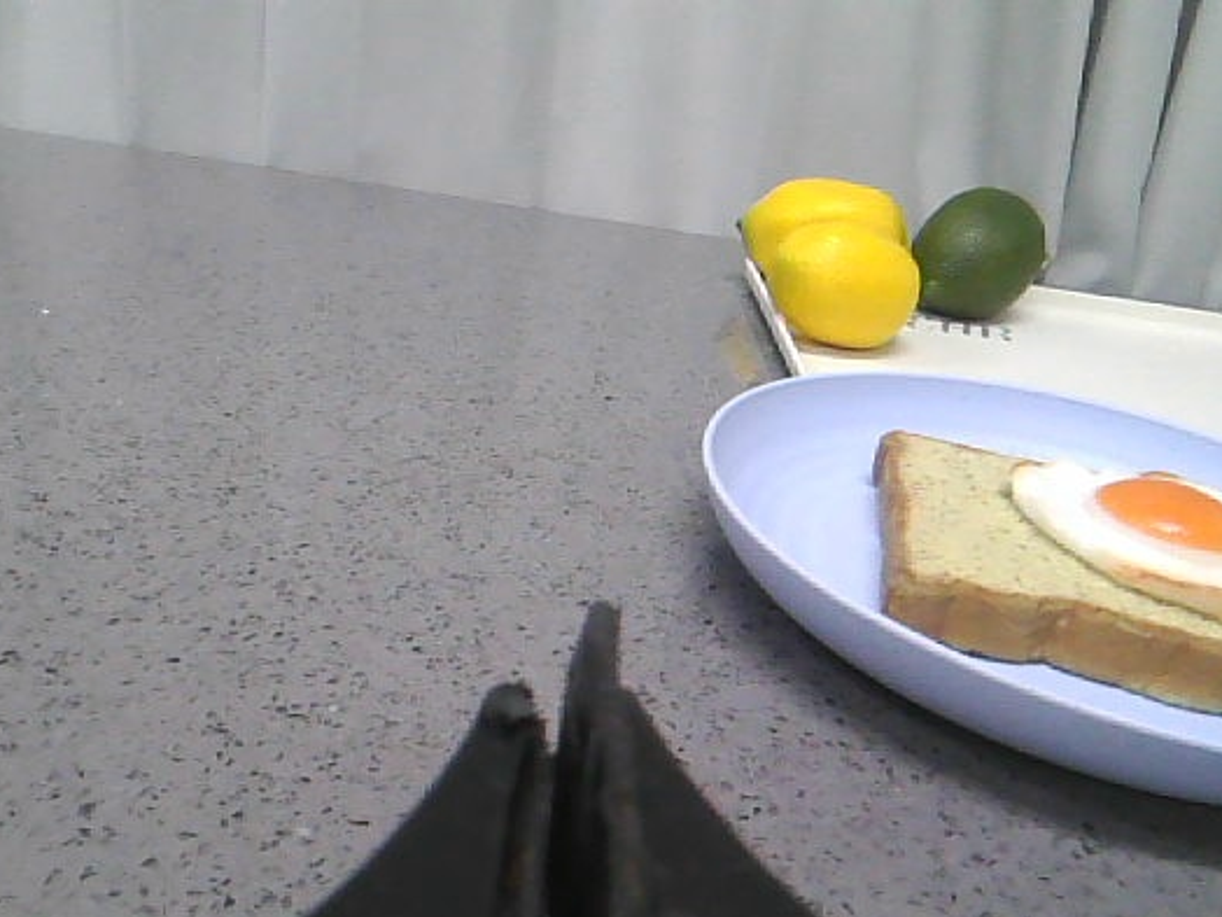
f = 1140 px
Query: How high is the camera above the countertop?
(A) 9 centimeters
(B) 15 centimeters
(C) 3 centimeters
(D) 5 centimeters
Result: B
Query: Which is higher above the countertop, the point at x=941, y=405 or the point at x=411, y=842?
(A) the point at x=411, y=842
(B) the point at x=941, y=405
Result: A
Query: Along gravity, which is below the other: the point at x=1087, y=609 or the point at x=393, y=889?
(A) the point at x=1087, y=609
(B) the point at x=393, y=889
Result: A
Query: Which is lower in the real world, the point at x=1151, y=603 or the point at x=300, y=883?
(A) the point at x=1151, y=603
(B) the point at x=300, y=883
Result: B
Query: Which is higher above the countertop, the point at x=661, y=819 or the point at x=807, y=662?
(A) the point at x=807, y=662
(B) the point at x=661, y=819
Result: B
